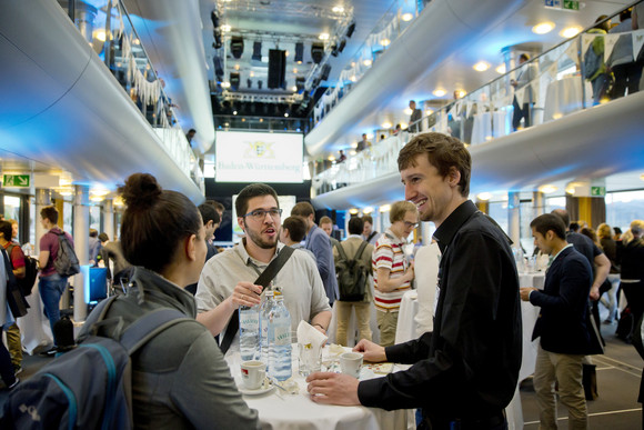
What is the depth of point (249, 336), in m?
2.13
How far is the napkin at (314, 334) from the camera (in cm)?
187.8
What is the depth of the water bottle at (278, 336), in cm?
188.8
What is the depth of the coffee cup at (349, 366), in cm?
176.7
